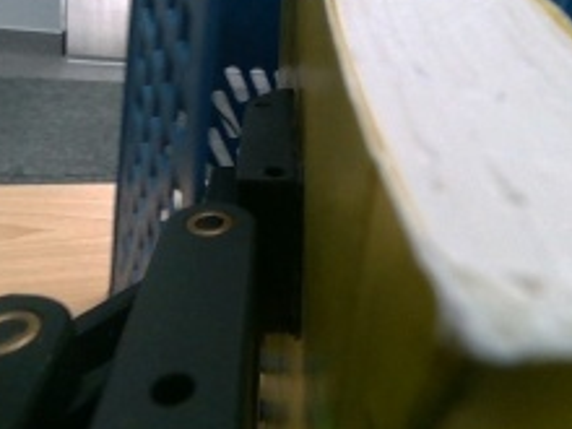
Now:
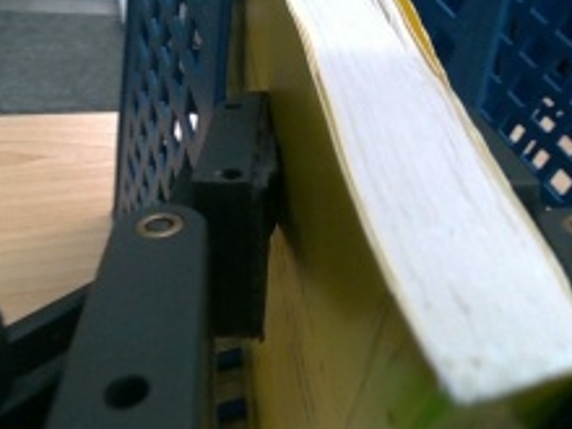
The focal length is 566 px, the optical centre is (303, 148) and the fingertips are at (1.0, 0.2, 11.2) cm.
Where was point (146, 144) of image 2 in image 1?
[144, 212]
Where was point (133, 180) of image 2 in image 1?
[125, 261]
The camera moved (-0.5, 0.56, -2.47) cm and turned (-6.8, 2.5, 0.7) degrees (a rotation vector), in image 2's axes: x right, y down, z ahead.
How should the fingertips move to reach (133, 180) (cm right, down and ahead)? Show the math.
Same point in image 1: (125, 261)
Lens distortion: small
With the camera's turn undone = (125, 261) rotated by (6.8, -2.5, -0.7) degrees = (102, 196)
Shift in x = 102 - 133 = -31 px
Pixels from centre = 102 - 303 = -201 px
Depth = (focal length * move right - pixels from centre * move ahead) / shift = (566 * (-0.5) - (-201) * (-2.47)) / (-31) = (-283 - 496.47) / (-31) = -779.47 / (-31) = 25.1 cm
Right of the camera = (x - centre x) * depth / focal length = (133 - 303) * 25.1 / 566 = -7.5 cm
Down from the camera = (y - centre y) * depth / focal length = (180 - 148) * 25.1 / 566 = 1.4 cm
Offset = (right, down, depth) - fingertips = (-7.5, 1.4, 25.1) - (1.0, 0.2, 11.2) = (-8.5, 1.2, 13.9) cm
Between the fingers? no
